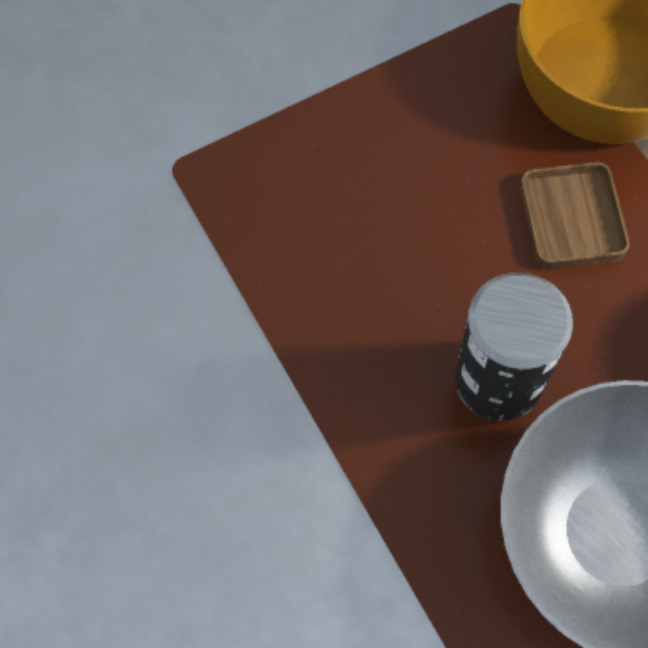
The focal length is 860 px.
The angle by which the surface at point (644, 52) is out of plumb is 90°.
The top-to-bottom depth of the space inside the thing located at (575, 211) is 1.1 centimetres.
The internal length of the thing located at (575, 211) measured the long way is 8.1 centimetres.
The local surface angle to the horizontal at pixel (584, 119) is 83°.
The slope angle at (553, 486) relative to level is 39°.
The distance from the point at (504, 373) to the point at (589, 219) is 21.7 centimetres.
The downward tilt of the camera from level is 67°.
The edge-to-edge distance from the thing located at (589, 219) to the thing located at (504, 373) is 6.9 centimetres.
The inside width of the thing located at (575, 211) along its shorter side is 7.0 centimetres.
